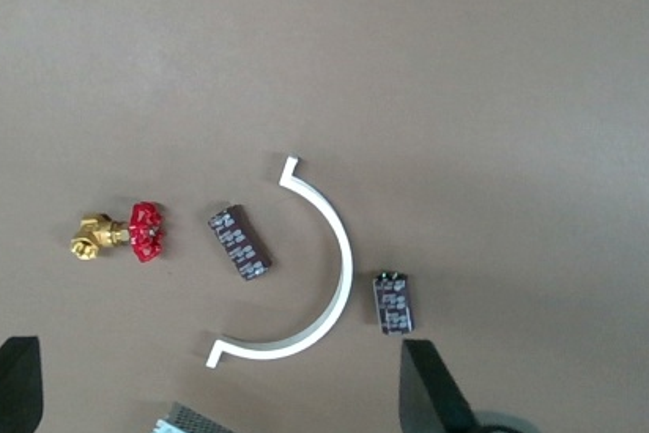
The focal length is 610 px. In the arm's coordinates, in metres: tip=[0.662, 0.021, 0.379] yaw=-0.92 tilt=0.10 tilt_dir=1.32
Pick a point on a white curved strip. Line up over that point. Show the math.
White curved strip: pixel (262, 351)
Going straight down, the gripper lands at: (276, 208)
Gap right in the picture ≈ -0.013 m
Gap up in the picture ≈ -0.123 m
Picture right, in the arm's axes = (cos(yaw), sin(yaw)) = (cos(-0.92), sin(-0.92)) = (0.606, -0.796)
Picture up, in the arm's axes = (-sin(yaw), cos(yaw)) = (0.796, 0.606)
Move = gap right * picture right + gap up * picture up = -0.013 * (0.606, -0.796) + (-0.123) * (0.796, 0.606) = (-0.106, -0.064) m
New position = tip + move = (0.662, 0.021) + (-0.106, -0.064) = (0.556, -0.043) m
Length of the move = sqrt((-0.106)^2 + (-0.064)^2) = 0.124 m
Lined up before moving (within 0.02 m)? 0.124 >= 0.02, so no
